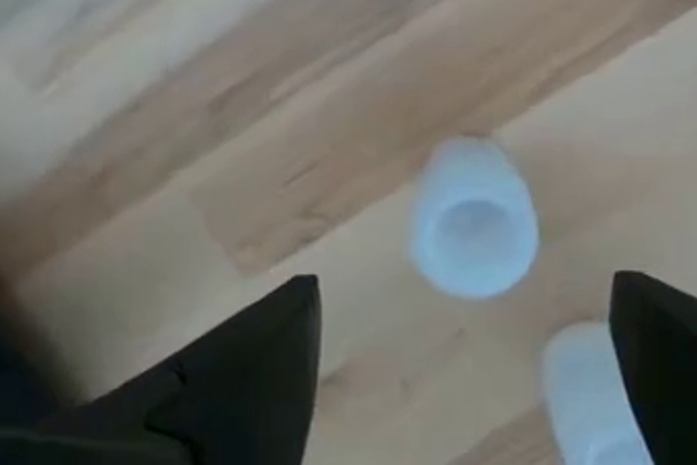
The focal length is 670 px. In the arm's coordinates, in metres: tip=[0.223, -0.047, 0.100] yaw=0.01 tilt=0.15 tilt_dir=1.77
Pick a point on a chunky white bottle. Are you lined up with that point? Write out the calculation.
Chunky white bottle: at (472, 246)
Going straight down, the gripper lands at: (454, 228)
Offset right in the picture ≈ 0.004 m
Offset up in the picture ≈ -0.005 m
Picture right, in the arm's axes = (cos(yaw), sin(yaw)) = (cos(0.01), sin(0.01)) = (1.000, 0.010)
Picture up, in the arm's axes = (-sin(yaw), cos(yaw)) = (-0.010, 1.000)
Move = offset right × picture right + offset up × picture up = 0.004 × (1.000, 0.010) + (-0.005) × (-0.010, 1.000) = (0.004, -0.005) m
Goal = tip + move = (0.223, -0.047) + (0.004, -0.005) = (0.227, -0.052) m
Length of the move = √(0.004² + (-0.005)²) = 0.006 m
Lined up (within 0.02 m)? 0.006 < 0.02, so yes
